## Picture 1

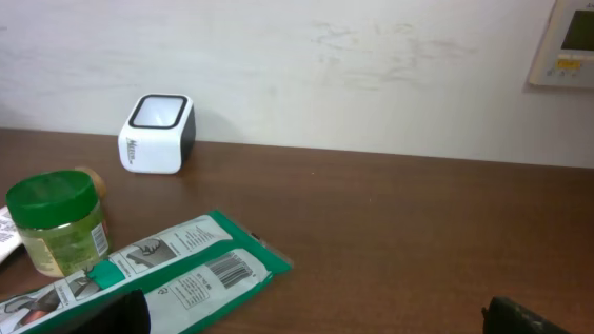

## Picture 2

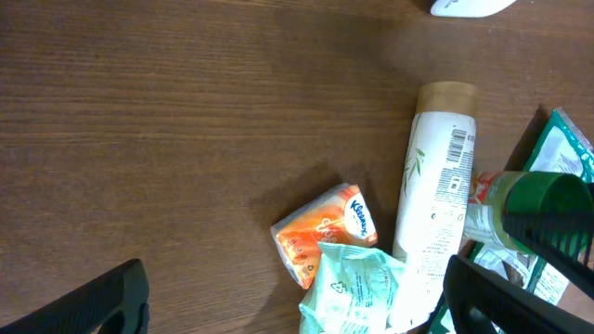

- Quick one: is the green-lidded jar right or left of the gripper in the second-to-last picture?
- Left.
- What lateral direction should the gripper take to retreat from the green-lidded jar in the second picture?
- Left.
